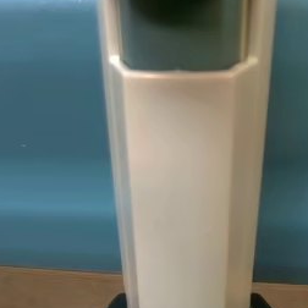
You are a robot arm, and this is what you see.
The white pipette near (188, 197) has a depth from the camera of 0.060 m.
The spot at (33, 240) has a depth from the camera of 0.107 m.
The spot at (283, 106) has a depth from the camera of 0.081 m.
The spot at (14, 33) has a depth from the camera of 0.087 m.
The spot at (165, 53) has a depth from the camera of 0.054 m.
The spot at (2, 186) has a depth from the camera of 0.104 m.
